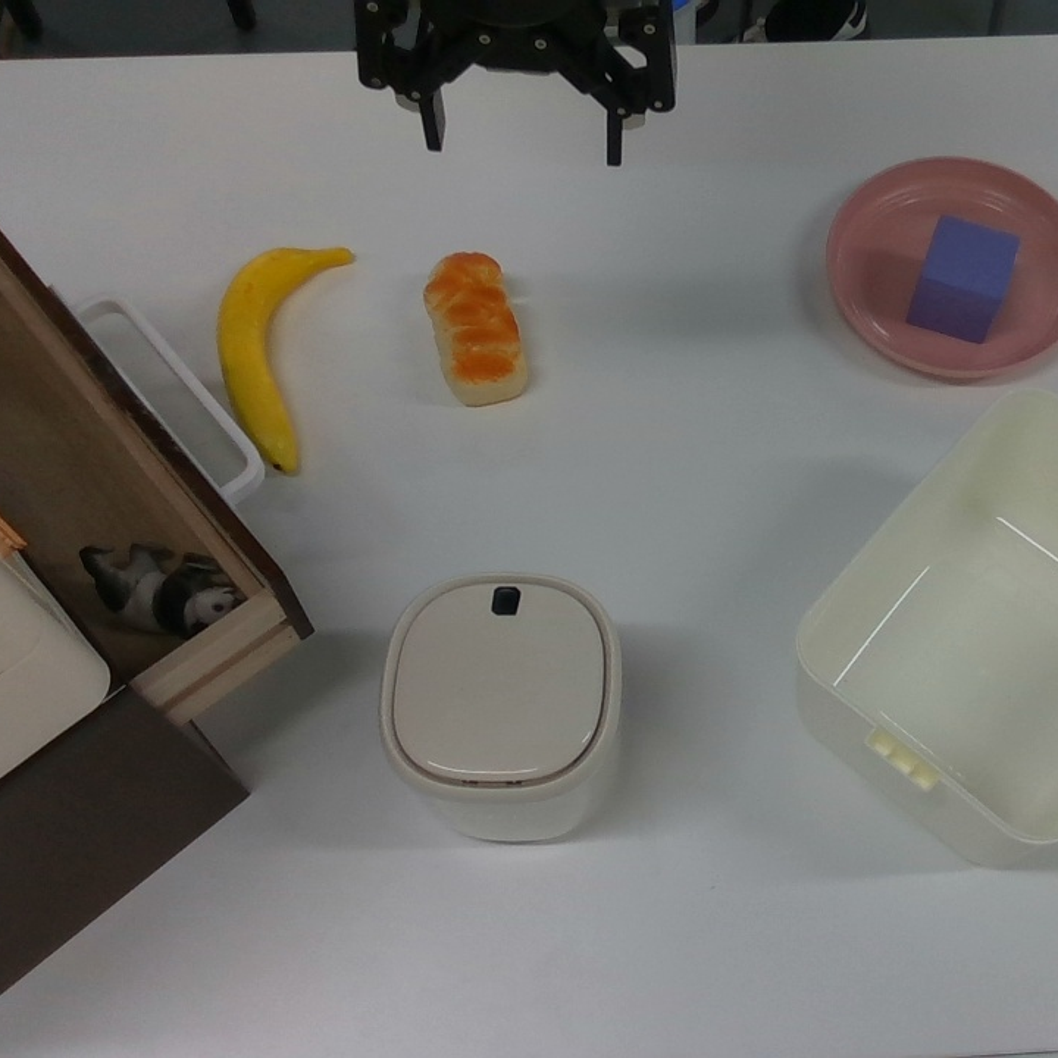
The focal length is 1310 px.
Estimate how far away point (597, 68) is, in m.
0.620
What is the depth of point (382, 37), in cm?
60.2
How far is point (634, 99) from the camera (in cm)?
63.9
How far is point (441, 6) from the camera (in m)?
0.585
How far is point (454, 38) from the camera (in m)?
0.602
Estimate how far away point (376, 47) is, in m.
0.607
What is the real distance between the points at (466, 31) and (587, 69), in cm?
5.7
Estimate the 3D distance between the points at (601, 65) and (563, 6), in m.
0.065
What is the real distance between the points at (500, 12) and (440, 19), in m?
0.054
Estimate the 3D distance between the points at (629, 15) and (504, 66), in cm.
6.6
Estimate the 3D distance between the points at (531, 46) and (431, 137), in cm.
9.5
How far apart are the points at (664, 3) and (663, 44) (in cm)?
1.8
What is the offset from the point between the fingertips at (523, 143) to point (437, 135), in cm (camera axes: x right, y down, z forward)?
-4.1, 0.1, -1.7
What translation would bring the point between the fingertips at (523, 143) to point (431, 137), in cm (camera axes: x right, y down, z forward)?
-4.5, 0.2, -1.7
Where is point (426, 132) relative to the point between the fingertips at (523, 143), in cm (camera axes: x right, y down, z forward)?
-4.6, 0.1, -2.0
